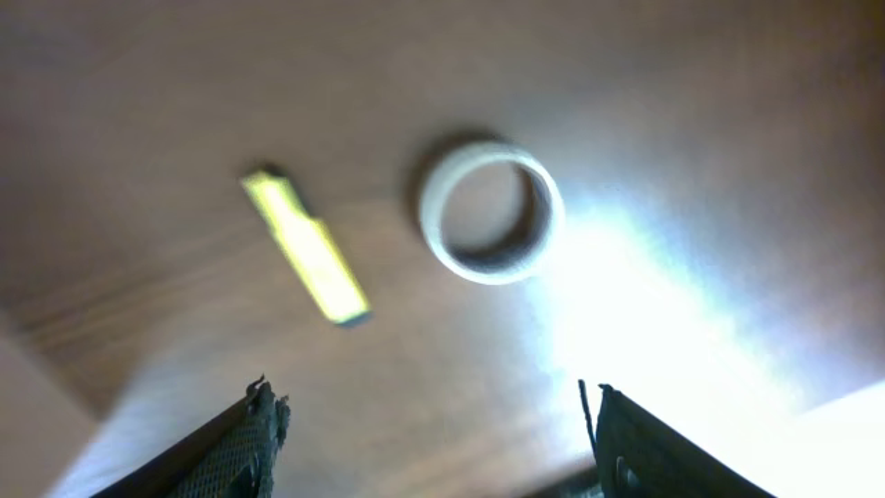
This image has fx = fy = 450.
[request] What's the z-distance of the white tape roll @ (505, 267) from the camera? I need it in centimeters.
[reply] about 31.6 centimeters
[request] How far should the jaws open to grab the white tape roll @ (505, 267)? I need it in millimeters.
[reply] about 96 millimeters
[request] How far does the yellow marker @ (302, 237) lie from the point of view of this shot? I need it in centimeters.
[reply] about 29.2 centimeters
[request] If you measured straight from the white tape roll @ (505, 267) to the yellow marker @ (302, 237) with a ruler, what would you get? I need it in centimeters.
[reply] about 13.9 centimeters
